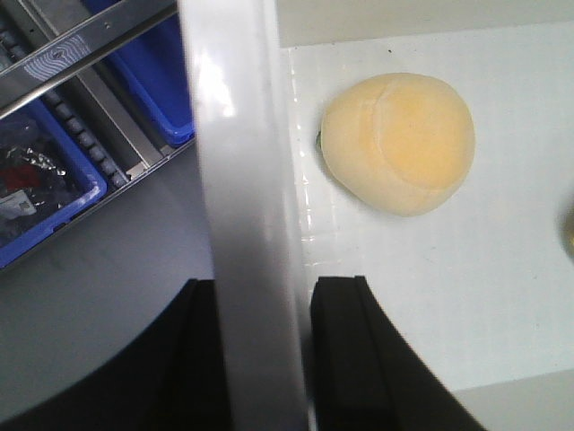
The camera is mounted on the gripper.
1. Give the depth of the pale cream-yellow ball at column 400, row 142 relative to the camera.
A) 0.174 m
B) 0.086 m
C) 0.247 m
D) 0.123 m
C
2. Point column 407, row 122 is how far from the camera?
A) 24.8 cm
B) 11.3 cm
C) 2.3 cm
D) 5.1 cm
A
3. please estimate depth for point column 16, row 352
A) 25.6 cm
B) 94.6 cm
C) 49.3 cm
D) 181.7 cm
B
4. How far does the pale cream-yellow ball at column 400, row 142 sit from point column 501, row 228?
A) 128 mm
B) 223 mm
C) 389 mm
A
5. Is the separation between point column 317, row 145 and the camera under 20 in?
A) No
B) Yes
B
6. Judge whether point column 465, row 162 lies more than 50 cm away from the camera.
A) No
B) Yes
A
